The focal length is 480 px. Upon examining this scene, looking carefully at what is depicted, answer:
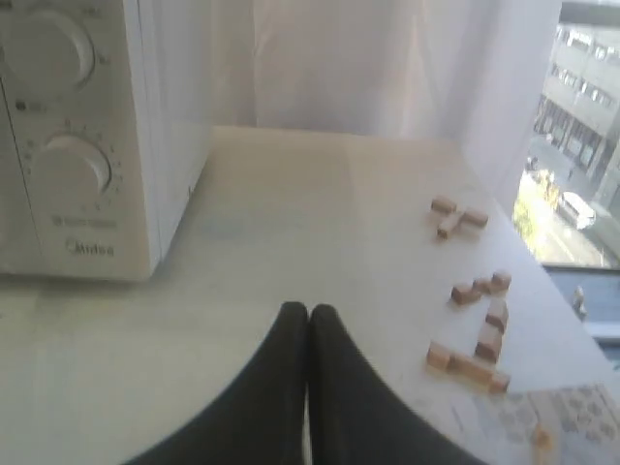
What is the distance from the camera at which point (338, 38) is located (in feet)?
2.376

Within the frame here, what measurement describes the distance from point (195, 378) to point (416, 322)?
179mm

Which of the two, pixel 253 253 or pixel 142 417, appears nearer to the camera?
pixel 142 417

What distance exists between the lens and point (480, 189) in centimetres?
61.6

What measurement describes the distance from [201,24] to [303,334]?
49.0 cm

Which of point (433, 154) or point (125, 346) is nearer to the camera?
point (125, 346)

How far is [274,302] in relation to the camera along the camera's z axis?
0.404 metres

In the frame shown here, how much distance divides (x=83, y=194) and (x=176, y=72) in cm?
14.2

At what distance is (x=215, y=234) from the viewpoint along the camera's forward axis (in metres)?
0.486

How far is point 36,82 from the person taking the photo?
11.59 inches

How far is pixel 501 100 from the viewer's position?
76.2cm

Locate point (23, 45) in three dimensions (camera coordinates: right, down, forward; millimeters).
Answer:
(-166, -97, 281)

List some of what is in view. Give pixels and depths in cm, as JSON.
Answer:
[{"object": "printed sheet", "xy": [552, 418], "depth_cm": 31.7}, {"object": "microwave", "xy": [68, 145], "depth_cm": 31.8}]

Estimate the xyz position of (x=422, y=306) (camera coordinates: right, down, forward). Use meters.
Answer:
(0.098, 0.081, 0.410)

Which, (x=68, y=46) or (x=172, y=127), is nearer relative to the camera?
(x=68, y=46)

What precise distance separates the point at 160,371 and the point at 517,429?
0.785 ft

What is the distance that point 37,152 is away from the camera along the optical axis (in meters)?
0.327

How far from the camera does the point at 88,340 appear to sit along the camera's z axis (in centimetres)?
35.3
